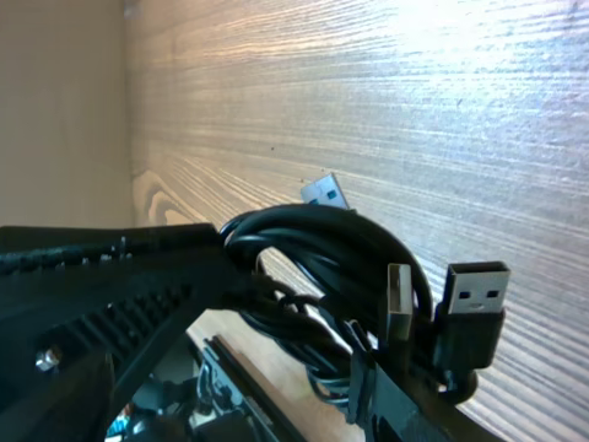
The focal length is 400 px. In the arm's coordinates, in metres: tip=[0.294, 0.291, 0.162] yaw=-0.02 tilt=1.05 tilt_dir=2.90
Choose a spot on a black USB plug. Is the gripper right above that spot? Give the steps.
Black USB plug: pixel (469, 313)
Going straight down, the gripper lands at: (361, 324)
Offset right in the picture ≈ 0.024 m
Offset up in the picture ≈ 0.011 m
Picture right, in the arm's axes = (cos(yaw), sin(yaw)) = (cos(-0.02), sin(-0.02)) = (1.000, -0.020)
Picture up, in the arm's axes = (-sin(yaw), cos(yaw)) = (0.020, 1.000)
Move = offset right × picture right + offset up × picture up = 0.024 × (1.000, -0.020) + 0.011 × (0.020, 1.000) = (0.024, 0.011) m
New position = tip + move = (0.294, 0.291) + (0.024, 0.011) = (0.318, 0.302) m
Length of the move = √(0.024² + 0.011²) = 0.026 m
Lined up (within 0.02 m)? 0.026 ≥ 0.02, so no
